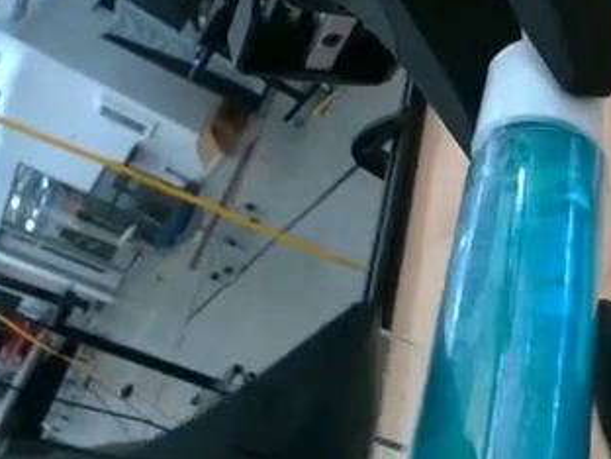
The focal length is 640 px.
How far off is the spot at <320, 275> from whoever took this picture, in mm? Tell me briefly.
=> The spot at <320, 275> sits 3151 millimetres from the camera.
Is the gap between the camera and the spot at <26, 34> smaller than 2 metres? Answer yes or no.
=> No
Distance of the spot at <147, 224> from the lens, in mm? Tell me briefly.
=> Seen from the camera, the spot at <147, 224> lies at a depth of 5086 millimetres.
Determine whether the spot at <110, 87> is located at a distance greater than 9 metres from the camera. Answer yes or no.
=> No
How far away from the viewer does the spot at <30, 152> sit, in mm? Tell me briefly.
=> Relative to the camera, the spot at <30, 152> sits at a depth of 4901 millimetres.
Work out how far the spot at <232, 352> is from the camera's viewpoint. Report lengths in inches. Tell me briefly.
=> Measured from the camera, the spot at <232, 352> is 152.1 inches away.
